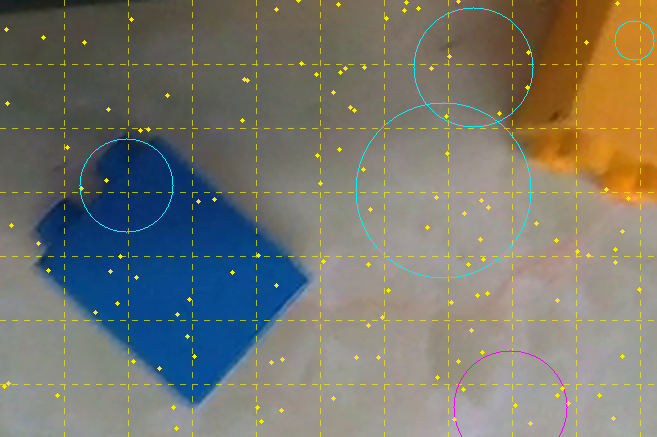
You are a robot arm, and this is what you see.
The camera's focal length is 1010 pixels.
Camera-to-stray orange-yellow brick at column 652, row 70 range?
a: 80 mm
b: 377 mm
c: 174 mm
c: 174 mm
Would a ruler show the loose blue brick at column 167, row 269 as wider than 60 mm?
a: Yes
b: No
b: No
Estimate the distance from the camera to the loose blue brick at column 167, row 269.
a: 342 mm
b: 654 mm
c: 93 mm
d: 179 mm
d: 179 mm
